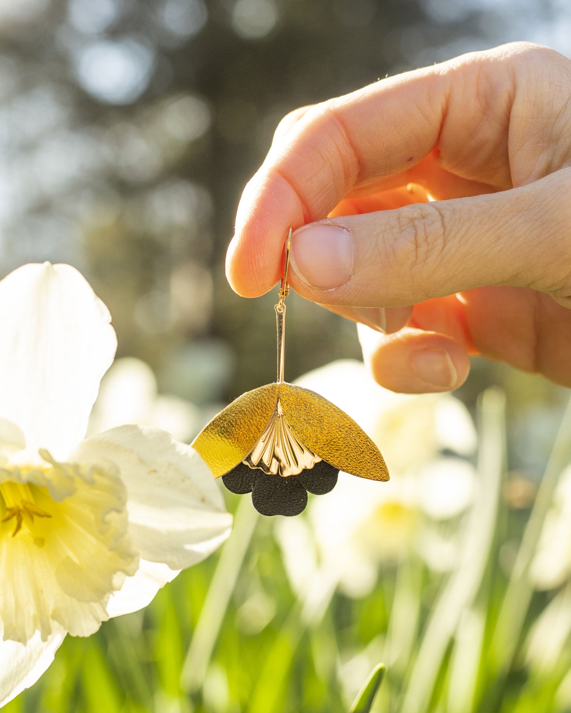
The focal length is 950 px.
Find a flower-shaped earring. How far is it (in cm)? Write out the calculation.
Position in the image: (286, 438)
Edge pixels: (291, 229), (305, 505)
Apparent size = √((305 − 291)² + (505 − 229)²) = 276 px
Actual size ≈ 6.0 cm
Distance = focal length × actual size ÷ apparent size = 950 × 6.0 ÷ 276 = 20.7 cm
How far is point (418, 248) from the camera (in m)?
0.22
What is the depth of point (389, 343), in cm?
30.5
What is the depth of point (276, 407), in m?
0.21
